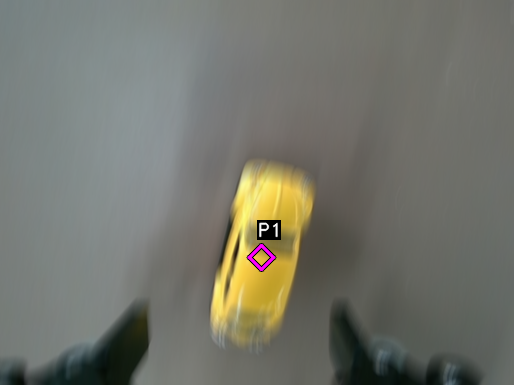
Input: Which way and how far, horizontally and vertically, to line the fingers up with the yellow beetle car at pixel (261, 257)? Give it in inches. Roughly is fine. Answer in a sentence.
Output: Move 0 inches right and 1 inch up to align with the yellow beetle car at pixel (261, 257).
